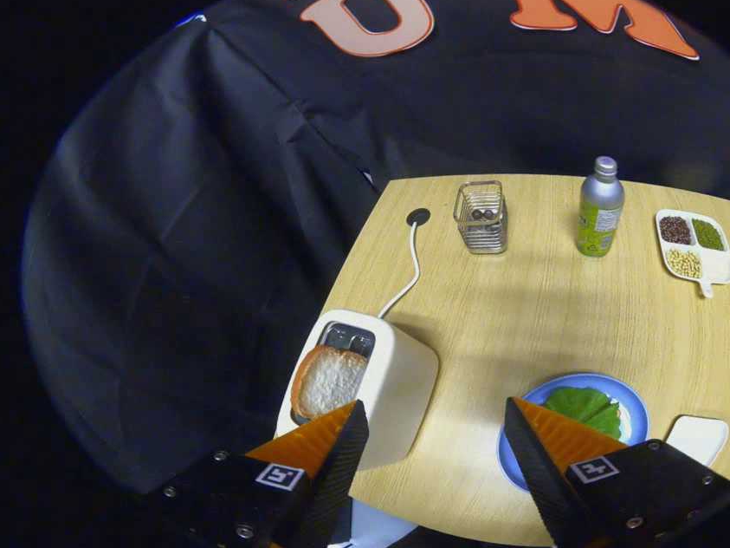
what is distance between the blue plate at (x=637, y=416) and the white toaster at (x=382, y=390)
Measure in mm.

About 317 millimetres apart.

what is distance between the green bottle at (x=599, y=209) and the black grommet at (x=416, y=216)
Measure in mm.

About 397 millimetres apart.

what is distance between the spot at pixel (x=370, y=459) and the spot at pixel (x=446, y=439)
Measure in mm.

About 132 millimetres apart.

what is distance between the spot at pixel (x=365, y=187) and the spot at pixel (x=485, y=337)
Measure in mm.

About 771 millimetres apart.

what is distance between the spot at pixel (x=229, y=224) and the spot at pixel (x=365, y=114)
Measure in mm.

About 543 millimetres apart.

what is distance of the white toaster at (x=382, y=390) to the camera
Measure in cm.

Roughly 26.7 centimetres from the viewpoint.

